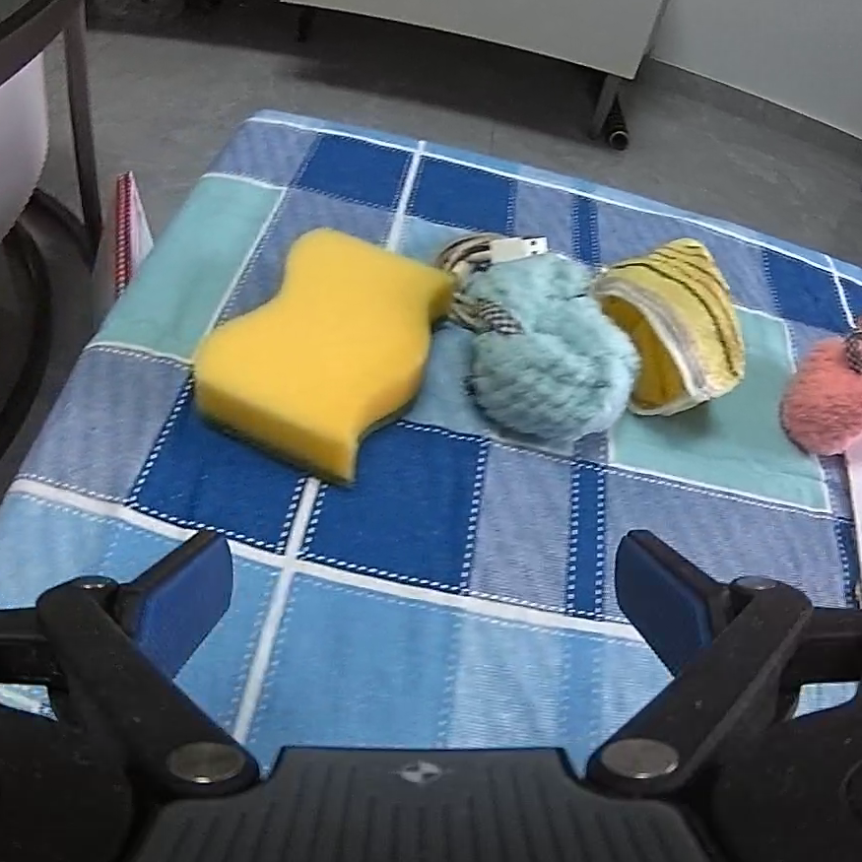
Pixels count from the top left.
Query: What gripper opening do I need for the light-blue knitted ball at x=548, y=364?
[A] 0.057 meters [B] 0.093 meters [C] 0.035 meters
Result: A
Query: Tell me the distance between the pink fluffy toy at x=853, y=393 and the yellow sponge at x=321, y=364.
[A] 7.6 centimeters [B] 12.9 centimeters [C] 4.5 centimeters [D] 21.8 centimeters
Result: D
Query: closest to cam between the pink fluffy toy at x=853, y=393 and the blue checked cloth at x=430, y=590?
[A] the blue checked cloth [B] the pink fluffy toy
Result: A
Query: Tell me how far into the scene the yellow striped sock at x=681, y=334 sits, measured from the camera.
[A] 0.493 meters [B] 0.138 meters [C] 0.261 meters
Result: C
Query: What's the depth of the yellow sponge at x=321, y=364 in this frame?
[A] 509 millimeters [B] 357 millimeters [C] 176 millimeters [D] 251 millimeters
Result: D
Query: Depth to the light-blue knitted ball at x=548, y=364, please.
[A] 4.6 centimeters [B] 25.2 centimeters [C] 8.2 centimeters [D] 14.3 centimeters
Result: B
